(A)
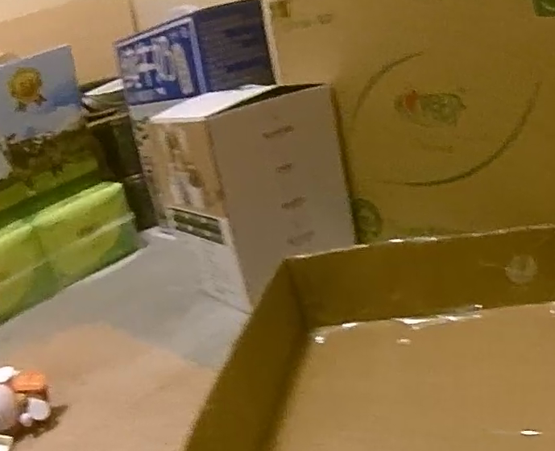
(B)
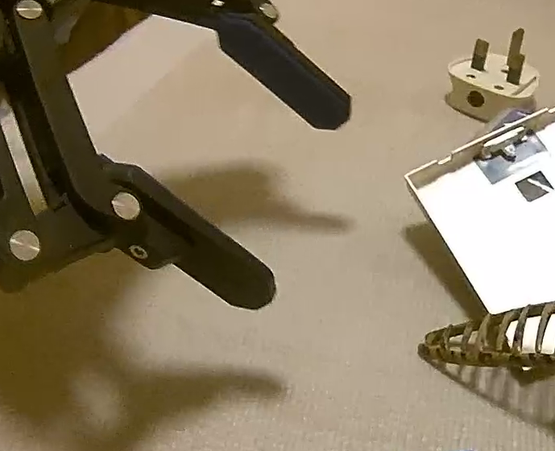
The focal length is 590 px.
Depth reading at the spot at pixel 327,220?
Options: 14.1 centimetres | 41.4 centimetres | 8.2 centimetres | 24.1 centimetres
24.1 centimetres
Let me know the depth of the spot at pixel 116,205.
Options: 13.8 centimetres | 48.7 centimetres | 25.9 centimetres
13.8 centimetres
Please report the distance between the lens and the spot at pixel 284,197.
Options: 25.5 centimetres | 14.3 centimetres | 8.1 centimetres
25.5 centimetres
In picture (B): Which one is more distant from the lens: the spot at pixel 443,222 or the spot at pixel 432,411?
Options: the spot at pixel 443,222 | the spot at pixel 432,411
the spot at pixel 443,222
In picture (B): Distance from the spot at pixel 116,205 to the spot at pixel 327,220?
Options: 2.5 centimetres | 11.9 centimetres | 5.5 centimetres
11.9 centimetres
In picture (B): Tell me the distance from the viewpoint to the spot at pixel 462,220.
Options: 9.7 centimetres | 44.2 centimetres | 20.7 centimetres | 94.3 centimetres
20.7 centimetres
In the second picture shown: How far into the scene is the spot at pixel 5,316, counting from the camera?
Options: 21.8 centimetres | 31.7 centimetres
21.8 centimetres
